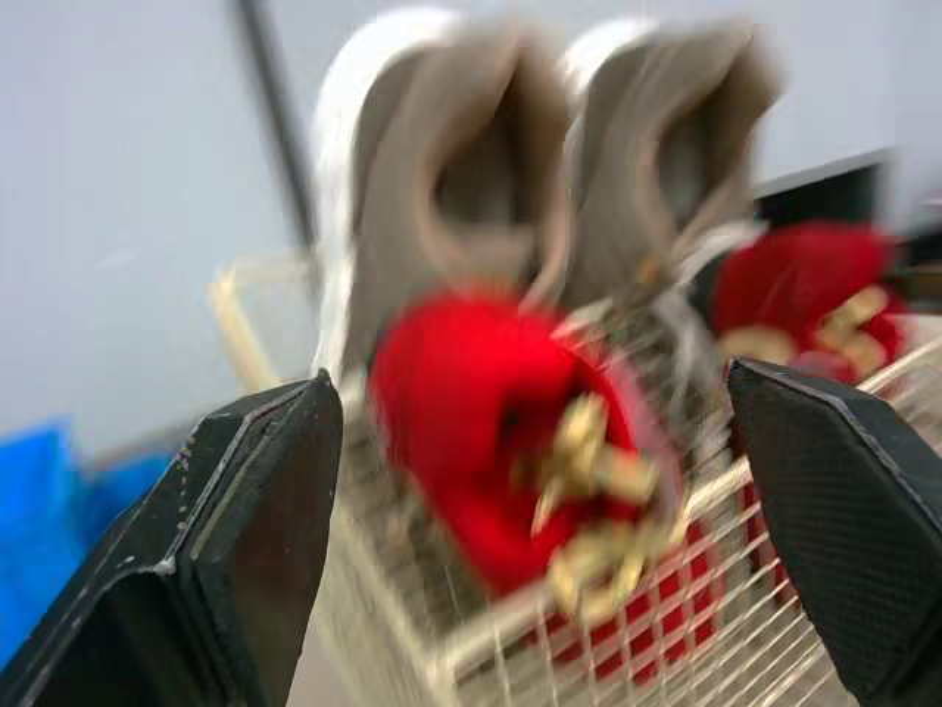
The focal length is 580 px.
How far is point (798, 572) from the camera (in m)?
0.08
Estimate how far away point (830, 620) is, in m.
0.07
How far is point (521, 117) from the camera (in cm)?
19.8
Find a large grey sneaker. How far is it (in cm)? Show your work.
Position in the image: (462, 205)
Edges: (356, 194), (568, 207)
Span in pixels = √((568 − 356)² + (207 − 194)²) = 212 px
True span ≈ 7.7 cm
Distance = focal length × true span / span in pixels = 580 × 7.7 / 212 = 21.1 cm
